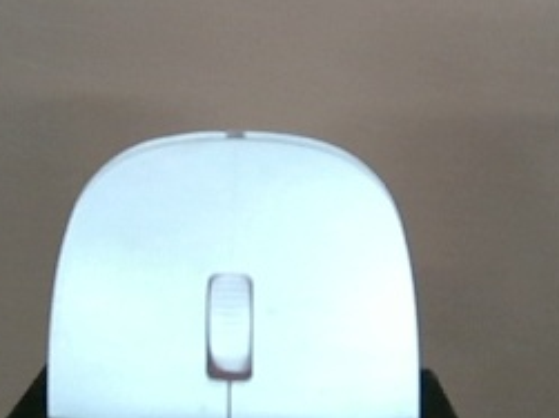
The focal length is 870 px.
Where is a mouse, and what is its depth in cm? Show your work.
Position in the image: (234, 385)
Opposite edges: (47, 383), (417, 383)
Size in pixels = 417 - 47 = 370 px
True size ≈ 5.6 cm
Distance = focal length * true size / size in pixels = 870 * 5.6 / 370 = 13.2 cm
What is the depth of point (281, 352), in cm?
13.0
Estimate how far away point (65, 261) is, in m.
0.134
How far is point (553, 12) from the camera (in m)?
0.228
